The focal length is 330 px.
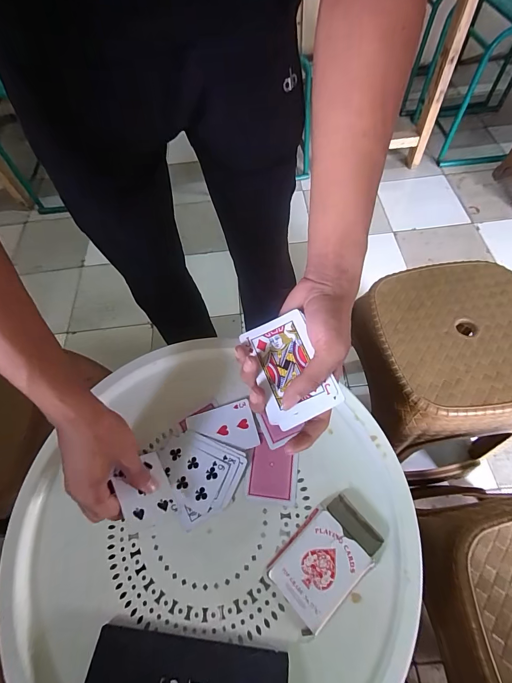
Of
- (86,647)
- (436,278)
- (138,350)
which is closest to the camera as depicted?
(86,647)

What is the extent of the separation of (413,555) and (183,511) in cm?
25.2

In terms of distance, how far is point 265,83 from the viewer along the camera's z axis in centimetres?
40.0

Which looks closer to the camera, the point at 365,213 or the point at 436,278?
the point at 365,213

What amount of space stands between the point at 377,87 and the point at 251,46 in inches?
8.48

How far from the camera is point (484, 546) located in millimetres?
391

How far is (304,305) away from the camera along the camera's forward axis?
31.3cm

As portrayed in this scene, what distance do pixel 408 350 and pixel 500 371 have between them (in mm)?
130

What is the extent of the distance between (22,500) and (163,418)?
0.600 ft

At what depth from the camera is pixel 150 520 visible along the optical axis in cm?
39.0

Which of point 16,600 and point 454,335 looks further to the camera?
point 454,335

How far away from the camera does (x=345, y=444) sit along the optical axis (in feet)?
1.335

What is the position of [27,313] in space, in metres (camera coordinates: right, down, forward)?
(-0.206, -0.026, 0.301)

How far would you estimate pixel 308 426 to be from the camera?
294mm

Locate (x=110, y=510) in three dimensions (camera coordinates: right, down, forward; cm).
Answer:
(-15.0, 17.4, 34.4)

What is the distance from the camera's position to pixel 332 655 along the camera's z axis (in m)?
0.318

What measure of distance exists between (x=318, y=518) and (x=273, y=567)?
6.8 centimetres

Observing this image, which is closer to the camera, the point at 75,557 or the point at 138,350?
the point at 75,557

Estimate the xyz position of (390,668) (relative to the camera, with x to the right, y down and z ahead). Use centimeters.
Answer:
(12.2, 29.6, 30.2)

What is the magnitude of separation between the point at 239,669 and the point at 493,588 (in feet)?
0.943

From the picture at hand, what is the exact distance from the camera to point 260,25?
1.228 feet

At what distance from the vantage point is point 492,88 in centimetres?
147.7

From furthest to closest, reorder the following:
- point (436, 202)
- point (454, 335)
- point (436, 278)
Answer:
point (436, 202)
point (436, 278)
point (454, 335)
